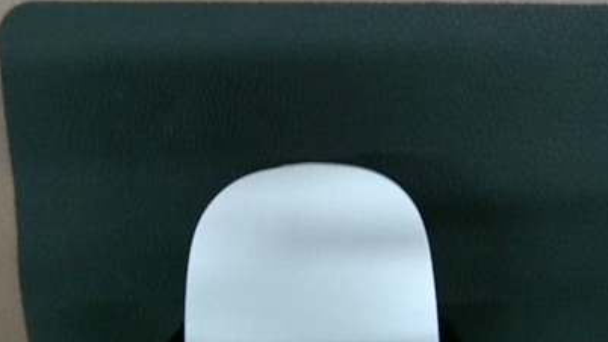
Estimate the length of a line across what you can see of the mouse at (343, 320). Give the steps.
Physical size ~ 6.0 cm
Edges: (185, 320), (437, 320)
Size in the image = 437 - 185 = 252 px
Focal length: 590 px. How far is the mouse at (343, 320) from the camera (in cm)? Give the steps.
Depth = focal length * physical size / size in the image = 590 * 6.0 / 252 = 14.0 cm
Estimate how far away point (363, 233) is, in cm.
14.2
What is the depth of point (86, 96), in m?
0.16
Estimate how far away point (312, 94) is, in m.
0.16
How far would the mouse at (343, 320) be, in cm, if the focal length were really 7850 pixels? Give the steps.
Depth = focal length * physical size / size in the image = 7850 * 6.0 / 252 = 186.9 cm
